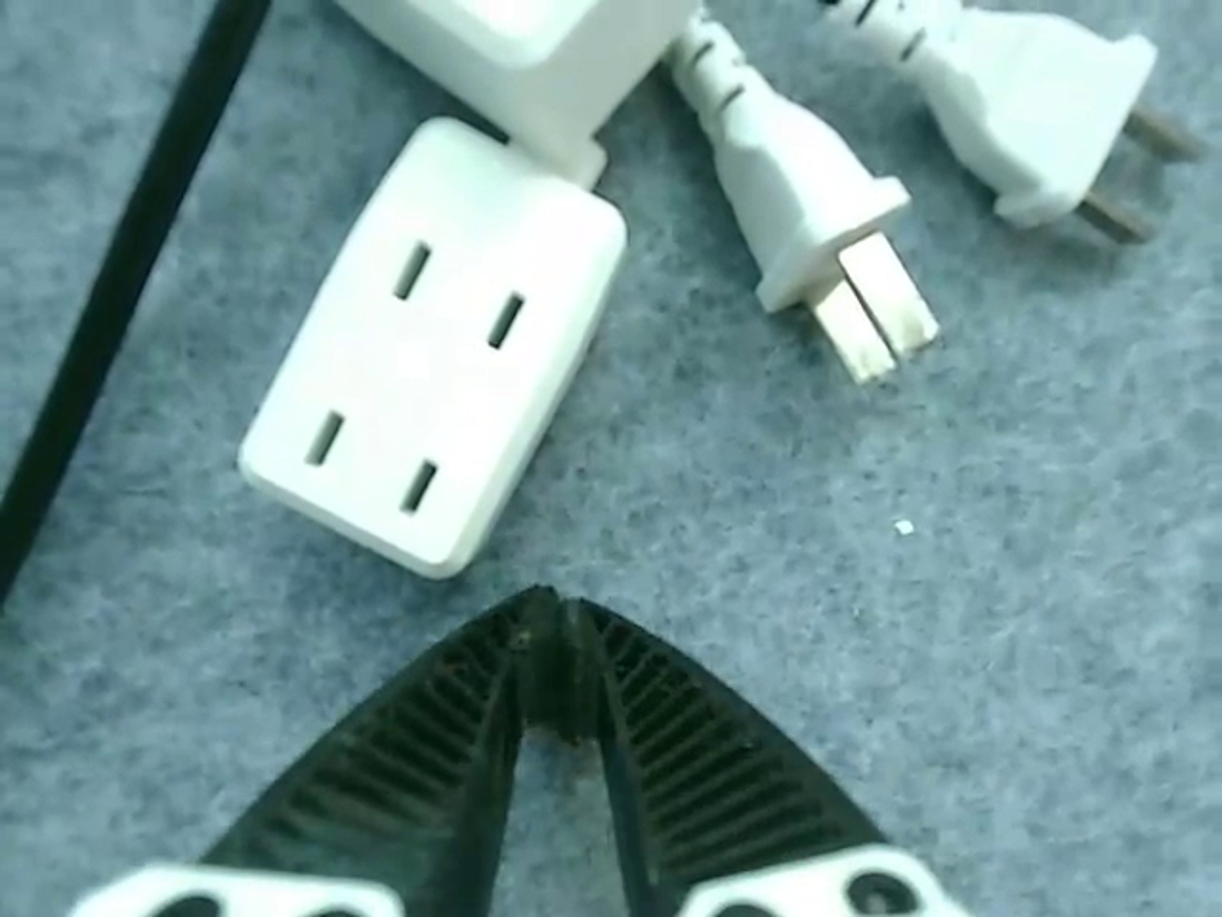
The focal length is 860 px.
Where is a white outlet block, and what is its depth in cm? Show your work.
Pixel: (440, 348)
Endpoints: (343, 531), (535, 162)
Apparent size = √((535 - 343)² + (531 - 162)²) = 416 px
Actual size ≈ 5.0 cm
Depth = focal length · actual size / apparent size = 860 · 5.0 / 416 = 10.3 cm
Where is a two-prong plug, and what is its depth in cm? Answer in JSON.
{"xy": [812, 211], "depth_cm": 10.3}
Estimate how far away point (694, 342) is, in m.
0.122
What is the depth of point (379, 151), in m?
0.119
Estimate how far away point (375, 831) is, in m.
0.081
